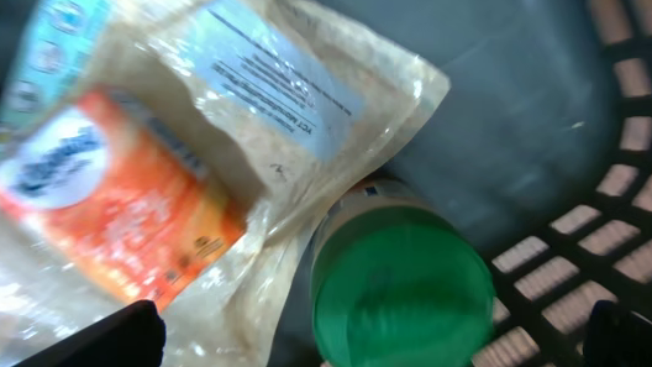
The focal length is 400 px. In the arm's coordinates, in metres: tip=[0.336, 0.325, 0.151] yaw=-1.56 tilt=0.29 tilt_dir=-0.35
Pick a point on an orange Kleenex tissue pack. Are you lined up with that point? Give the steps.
Orange Kleenex tissue pack: at (103, 185)
Where the gripper would land: (340, 258)
Offset right in the image ≈ -0.085 m
Offset up in the image ≈ 0.021 m
Image right, in the arm's axes = (cos(yaw), sin(yaw)) = (cos(-1.56), sin(-1.56)) = (0.011, -1.000)
Image up, in the arm's axes = (-sin(yaw), cos(yaw)) = (1.000, 0.011)
Move = offset right × image right + offset up × image up = -0.085 × (0.011, -1.000) + 0.021 × (1.000, 0.011) = (0.020, 0.085) m
New position = tip + move = (0.336, 0.325) + (0.020, 0.085) = (0.356, 0.410) m
Length of the move = √(0.020² + 0.085²) = 0.087 m
Lined up (within 0.02 m)? 0.087 ≥ 0.02, so no
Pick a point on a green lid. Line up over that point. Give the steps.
Green lid: at (401, 287)
Where the gripper would land: (340, 258)
Offset right in the image ≈ 0.020 m
Offset up in the image ≈ -0.008 m
Image right, in the arm's axes = (cos(yaw), sin(yaw)) = (cos(-1.56), sin(-1.56)) = (0.011, -1.000)
Image up, in the arm's axes = (-sin(yaw), cos(yaw)) = (1.000, 0.011)
Move = offset right × image right + offset up × image up = 0.020 × (0.011, -1.000) + (-0.008) × (1.000, 0.011) = (-0.008, -0.020) m
New position = tip + move = (0.336, 0.325) + (-0.008, -0.020) = (0.328, 0.305) m
Length of the move = √((-0.008)² + (-0.020)²) = 0.022 m
Lined up before moving (within 0.02 m)? 0.022 ≥ 0.02, so no
